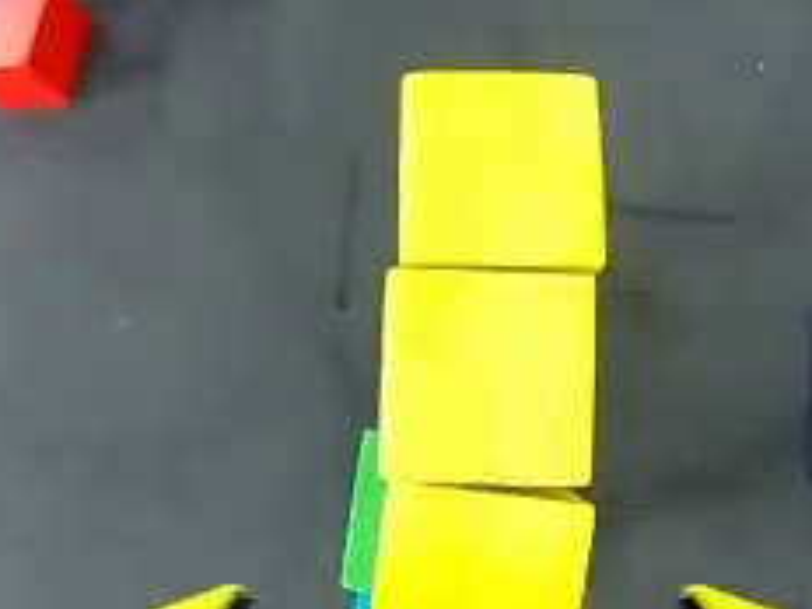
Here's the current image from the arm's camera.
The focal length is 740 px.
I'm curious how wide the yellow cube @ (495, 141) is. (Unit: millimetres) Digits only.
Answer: 29
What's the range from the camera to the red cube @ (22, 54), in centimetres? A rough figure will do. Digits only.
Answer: 17
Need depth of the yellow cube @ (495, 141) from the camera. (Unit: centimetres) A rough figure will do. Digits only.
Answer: 11
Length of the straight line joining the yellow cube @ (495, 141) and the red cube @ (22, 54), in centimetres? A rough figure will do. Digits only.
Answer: 15
